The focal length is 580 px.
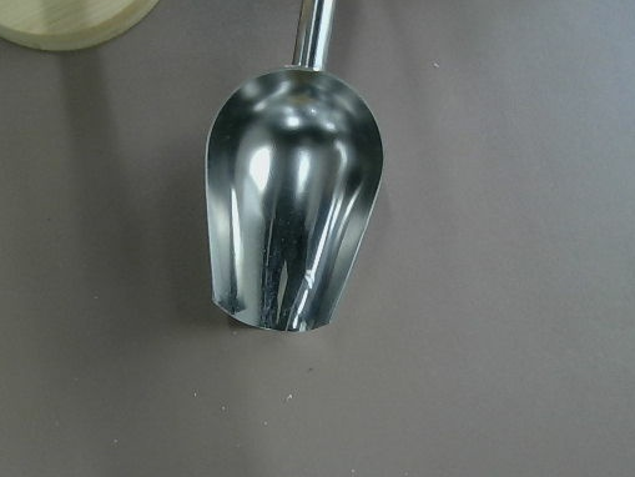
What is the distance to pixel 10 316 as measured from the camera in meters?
0.35

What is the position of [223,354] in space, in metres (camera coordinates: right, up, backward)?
(-0.056, -0.069, -0.344)

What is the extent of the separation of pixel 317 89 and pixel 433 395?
18.9cm

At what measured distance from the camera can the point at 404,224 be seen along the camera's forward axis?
350 mm

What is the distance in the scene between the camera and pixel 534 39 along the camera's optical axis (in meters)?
0.36

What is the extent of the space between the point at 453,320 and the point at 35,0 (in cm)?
31.9

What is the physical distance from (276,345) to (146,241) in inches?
3.97

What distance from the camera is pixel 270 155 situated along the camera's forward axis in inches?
12.60

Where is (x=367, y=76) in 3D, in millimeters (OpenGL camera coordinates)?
(31, 100, -359)

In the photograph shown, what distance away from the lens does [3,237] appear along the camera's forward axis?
0.35 meters

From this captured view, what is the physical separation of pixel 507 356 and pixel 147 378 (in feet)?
0.71

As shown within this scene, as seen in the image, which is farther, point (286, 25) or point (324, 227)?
point (286, 25)

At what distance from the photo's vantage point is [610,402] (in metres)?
0.34

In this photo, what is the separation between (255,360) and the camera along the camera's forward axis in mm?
344

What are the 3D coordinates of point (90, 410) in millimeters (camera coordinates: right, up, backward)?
(-135, -102, -342)

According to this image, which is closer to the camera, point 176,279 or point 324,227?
point 324,227

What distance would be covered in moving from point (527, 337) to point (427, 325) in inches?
2.37

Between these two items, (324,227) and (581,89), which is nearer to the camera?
(324,227)

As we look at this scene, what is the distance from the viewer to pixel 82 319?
347mm

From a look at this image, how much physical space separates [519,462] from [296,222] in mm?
194

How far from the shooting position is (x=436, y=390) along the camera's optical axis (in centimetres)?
34.1
